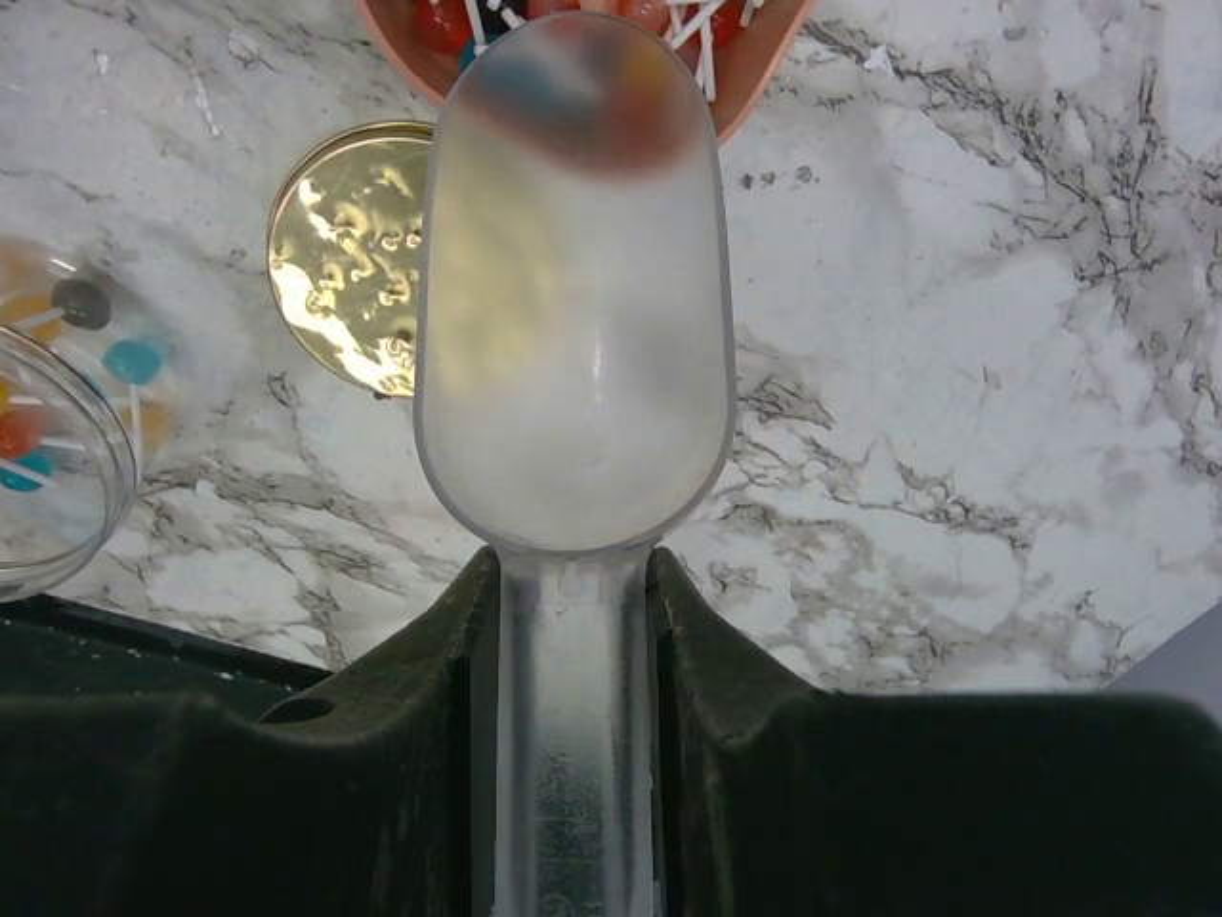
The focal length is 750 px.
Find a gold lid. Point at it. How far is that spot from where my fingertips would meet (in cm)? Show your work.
Where the fingertips would meet: at (587, 562), depth ≈ 14.9 cm
Gold lid: at (346, 224), depth ≈ 21.5 cm
Forward = object depth - fingertip depth = 21.5 - 14.9 = 6.6 cm
Right of the fingertips ≈ -7.2 cm
Down from the fingertips ≈ -8.8 cm
Distance = √(forward² + right² + down²) = √(6.6² + (-7.2)² + (-8.8)²) = 13.1 cm
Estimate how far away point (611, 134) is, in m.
0.135
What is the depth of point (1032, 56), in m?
0.230
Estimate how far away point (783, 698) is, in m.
0.074
